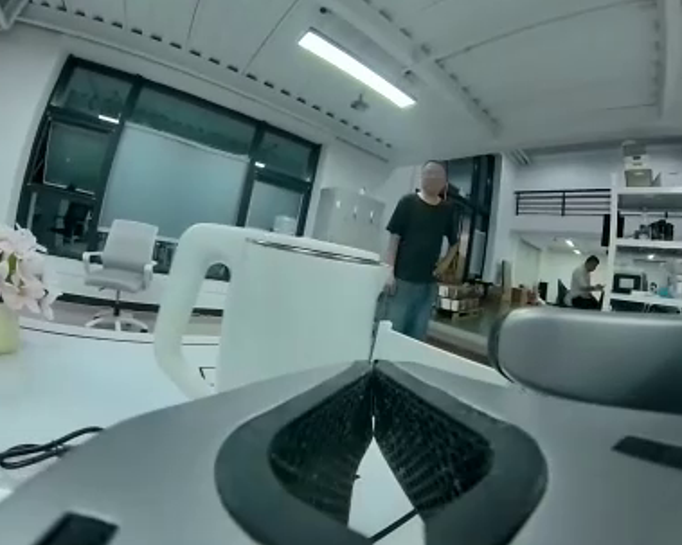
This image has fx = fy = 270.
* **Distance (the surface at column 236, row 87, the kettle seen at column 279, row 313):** 3.54 m
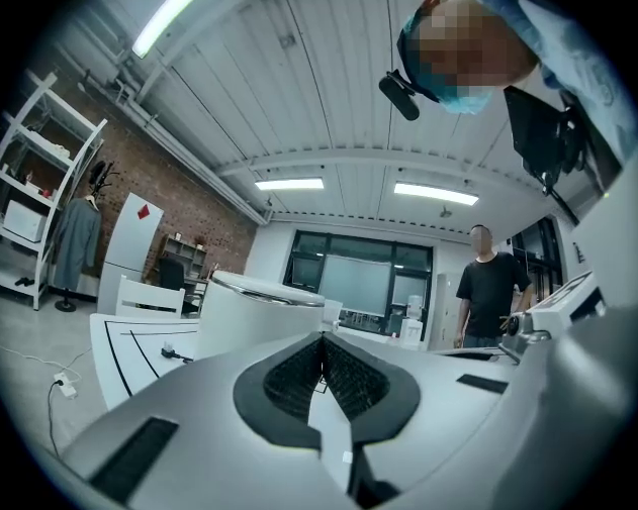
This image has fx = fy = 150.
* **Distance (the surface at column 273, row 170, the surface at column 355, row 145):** 1.48 m
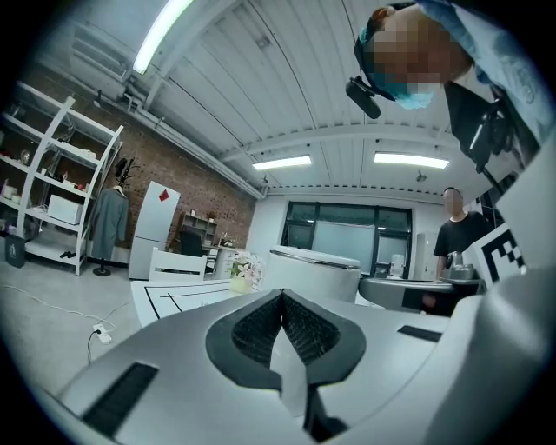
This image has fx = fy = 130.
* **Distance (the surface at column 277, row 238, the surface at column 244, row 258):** 3.20 m
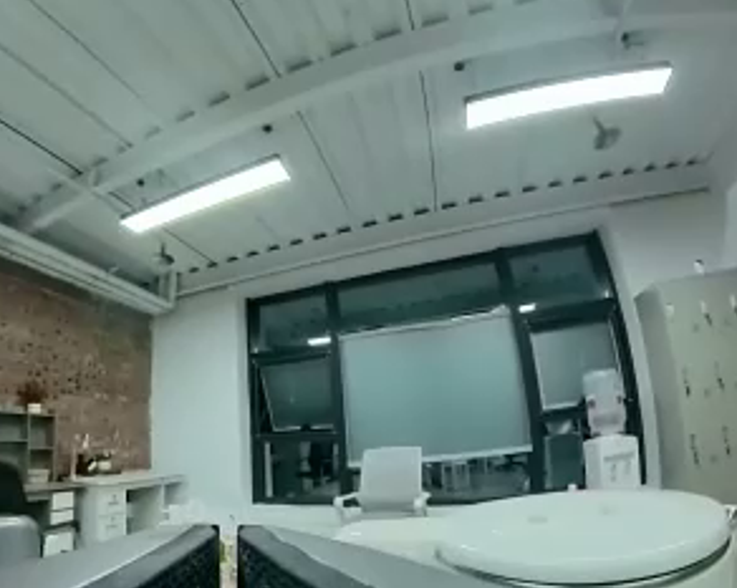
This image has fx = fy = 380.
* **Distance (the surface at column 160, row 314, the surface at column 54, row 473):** 2.18 m
